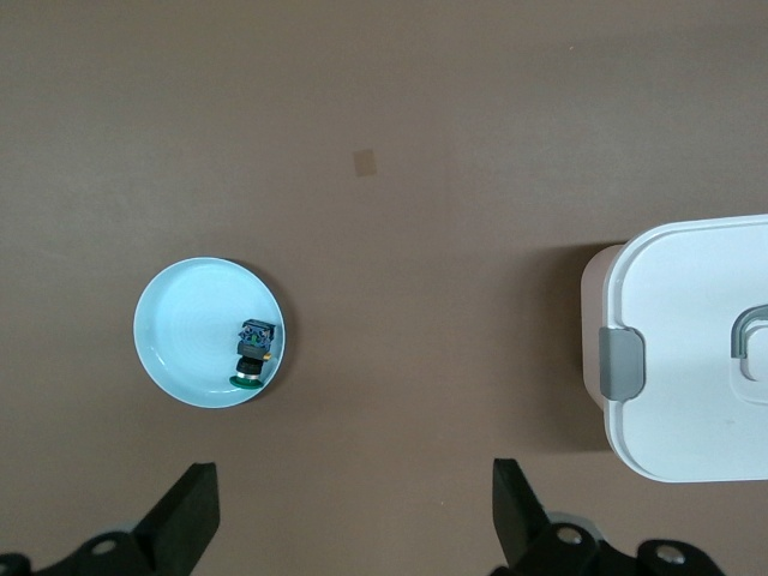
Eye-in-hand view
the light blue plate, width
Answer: 18.2 cm
